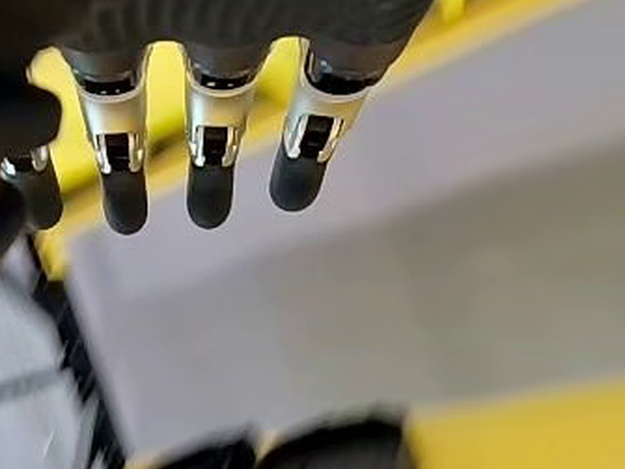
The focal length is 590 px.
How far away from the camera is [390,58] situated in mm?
129

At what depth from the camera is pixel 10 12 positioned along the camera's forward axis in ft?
0.169

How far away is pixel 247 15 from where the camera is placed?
84mm

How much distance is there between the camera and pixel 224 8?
0.268 feet

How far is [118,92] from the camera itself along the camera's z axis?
0.493ft

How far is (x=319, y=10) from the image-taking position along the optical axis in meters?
0.088

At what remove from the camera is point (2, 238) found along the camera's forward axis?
0.058 metres

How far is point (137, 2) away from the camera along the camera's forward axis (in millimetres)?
75

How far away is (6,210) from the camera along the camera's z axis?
0.192 ft
